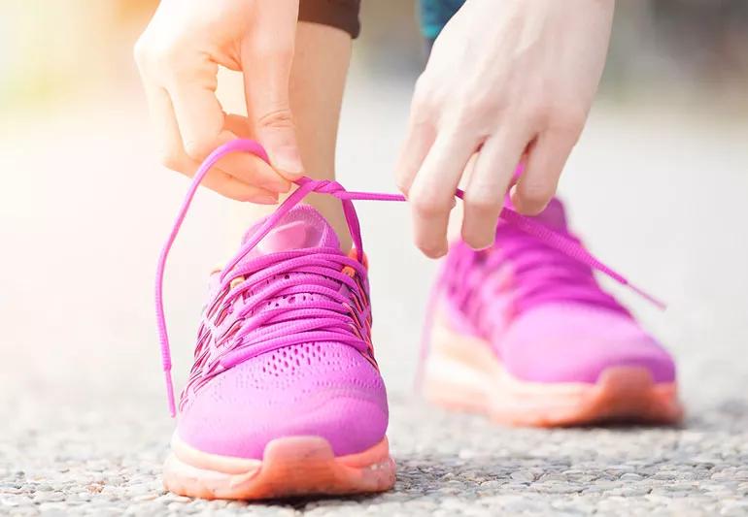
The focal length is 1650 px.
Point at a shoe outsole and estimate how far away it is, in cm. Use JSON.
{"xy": [538, 401], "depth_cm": 92.7}
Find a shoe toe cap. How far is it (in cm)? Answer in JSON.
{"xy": [289, 402], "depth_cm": 70.3}
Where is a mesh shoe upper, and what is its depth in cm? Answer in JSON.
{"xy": [292, 365], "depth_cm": 72.8}
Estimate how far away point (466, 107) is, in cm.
67.8
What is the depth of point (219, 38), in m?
0.715
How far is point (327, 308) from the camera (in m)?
0.753
